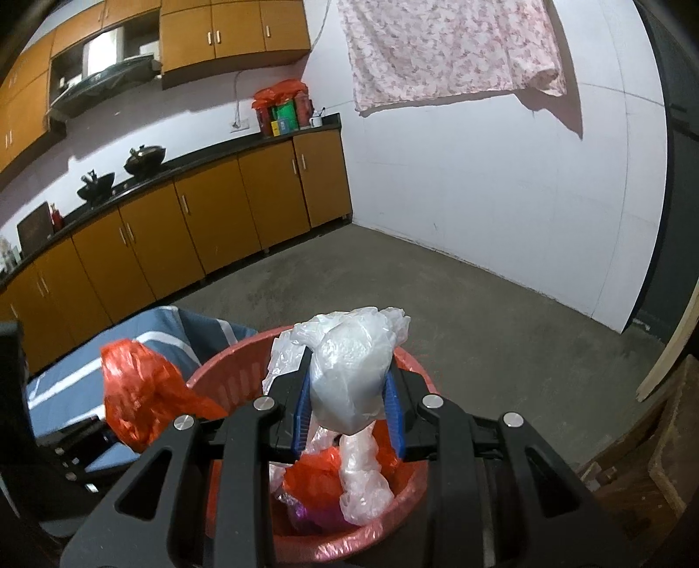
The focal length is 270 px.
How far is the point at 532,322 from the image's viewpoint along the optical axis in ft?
2.935

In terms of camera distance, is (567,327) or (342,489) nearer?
(342,489)

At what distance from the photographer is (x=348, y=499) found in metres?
0.204

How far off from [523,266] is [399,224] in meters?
0.838

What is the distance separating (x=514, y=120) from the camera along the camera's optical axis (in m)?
0.775

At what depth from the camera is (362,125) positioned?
1.494 metres

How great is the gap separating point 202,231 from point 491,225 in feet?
5.224

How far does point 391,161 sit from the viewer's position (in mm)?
1461

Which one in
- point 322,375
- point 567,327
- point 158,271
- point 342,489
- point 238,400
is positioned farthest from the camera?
point 158,271

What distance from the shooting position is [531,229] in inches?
37.40

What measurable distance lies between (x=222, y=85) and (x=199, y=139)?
49.2 cm

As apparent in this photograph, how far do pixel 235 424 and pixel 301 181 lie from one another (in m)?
1.811

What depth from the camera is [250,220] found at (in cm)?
160.0

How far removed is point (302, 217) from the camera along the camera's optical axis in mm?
1808

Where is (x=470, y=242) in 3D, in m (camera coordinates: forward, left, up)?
(1.270, -0.620, 0.217)

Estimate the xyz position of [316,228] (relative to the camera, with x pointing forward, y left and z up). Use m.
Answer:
(2.051, 0.256, 0.433)

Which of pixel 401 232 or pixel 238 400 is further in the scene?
pixel 401 232

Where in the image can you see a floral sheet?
(446, 48)
